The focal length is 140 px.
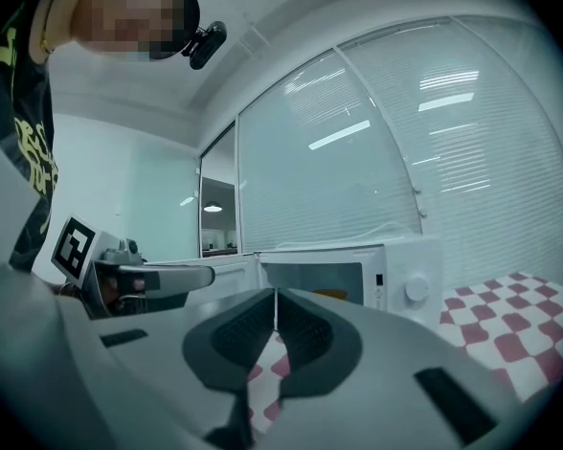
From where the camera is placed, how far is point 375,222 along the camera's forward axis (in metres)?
0.53

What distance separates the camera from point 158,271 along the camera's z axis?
102mm

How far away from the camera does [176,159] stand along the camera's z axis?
1.46 metres

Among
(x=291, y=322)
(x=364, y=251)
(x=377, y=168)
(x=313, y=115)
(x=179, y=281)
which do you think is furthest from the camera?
(x=313, y=115)

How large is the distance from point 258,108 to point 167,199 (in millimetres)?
1335

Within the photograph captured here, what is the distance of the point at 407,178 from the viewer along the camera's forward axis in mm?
447

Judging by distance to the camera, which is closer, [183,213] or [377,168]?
[377,168]

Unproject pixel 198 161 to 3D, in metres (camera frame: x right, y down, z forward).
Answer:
(-1.111, -0.854, 1.679)

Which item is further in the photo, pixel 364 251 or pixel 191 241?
pixel 191 241

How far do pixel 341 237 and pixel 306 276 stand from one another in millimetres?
225

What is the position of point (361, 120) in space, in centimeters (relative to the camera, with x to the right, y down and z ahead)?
(38.4, -49.3, 54.6)

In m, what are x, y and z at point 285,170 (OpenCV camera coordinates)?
(0.026, -0.312, 0.803)

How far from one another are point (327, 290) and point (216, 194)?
1.56m

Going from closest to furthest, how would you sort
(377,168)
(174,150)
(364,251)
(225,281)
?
(364,251) < (225,281) < (377,168) < (174,150)

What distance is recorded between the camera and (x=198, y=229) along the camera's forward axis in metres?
1.57

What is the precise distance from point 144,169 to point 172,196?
0.46 metres

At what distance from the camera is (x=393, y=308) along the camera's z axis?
0.598 feet

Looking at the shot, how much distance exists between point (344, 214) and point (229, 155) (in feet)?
4.34

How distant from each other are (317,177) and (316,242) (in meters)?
0.32

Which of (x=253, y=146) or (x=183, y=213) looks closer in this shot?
(x=253, y=146)

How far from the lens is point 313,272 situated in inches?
23.48

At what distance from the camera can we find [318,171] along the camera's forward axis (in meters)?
0.68

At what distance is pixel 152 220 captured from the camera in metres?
1.20
